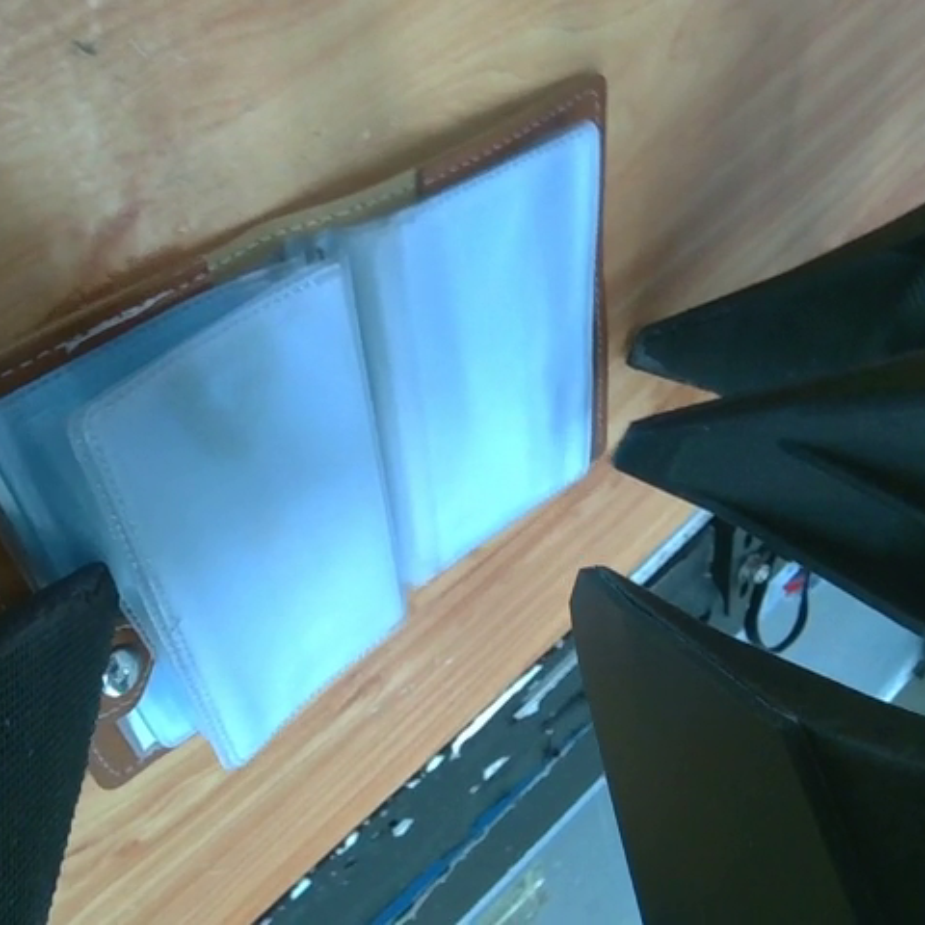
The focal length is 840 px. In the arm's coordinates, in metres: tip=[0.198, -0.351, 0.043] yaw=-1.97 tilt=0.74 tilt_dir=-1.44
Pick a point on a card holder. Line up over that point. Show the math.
Card holder: at (280, 424)
Spot straight below the gripper: (296, 535)
Offset right in the picture ≈ -0.002 m
Offset up in the picture ≈ 0.024 m
Picture right, in the arm's axes = (cos(yaw), sin(yaw)) = (cos(-1.97), sin(-1.97)) = (-0.389, -0.921)
Picture up, in the arm's axes = (-sin(yaw), cos(yaw)) = (0.921, -0.389)
Move = offset right * picture right + offset up * picture up = -0.002 * (-0.389, -0.921) + 0.024 * (0.921, -0.389) = (0.023, -0.007) m
New position = tip + move = (0.198, -0.351) + (0.023, -0.007) = (0.221, -0.358) m
Distance to move = sqrt(0.023^2 + (-0.007)^2) = 0.024 m
Lined up before the move (within 0.02 m)? 0.024 >= 0.02, so no
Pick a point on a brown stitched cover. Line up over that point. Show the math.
Brown stitched cover: at (103, 313)
Spot straight below the gripper: (296, 535)
Offset right in the picture ≈ -0.025 m
Offset up in the picture ≈ 0.045 m
Picture right, in the arm's axes = (cos(yaw), sin(yaw)) = (cos(-1.97), sin(-1.97)) = (-0.389, -0.921)
Picture up, in the arm's axes = (-sin(yaw), cos(yaw)) = (0.921, -0.389)
Move = offset right * picture right + offset up * picture up = -0.025 * (-0.389, -0.921) + 0.045 * (0.921, -0.389) = (0.051, 0.006) m
New position = tip + move = (0.198, -0.351) + (0.051, 0.006) = (0.249, -0.345) m
Distance to move = sqrt(0.051^2 + 0.006^2) = 0.051 m
Lined up before the move (within 0.02 m)? 0.051 >= 0.02, so no
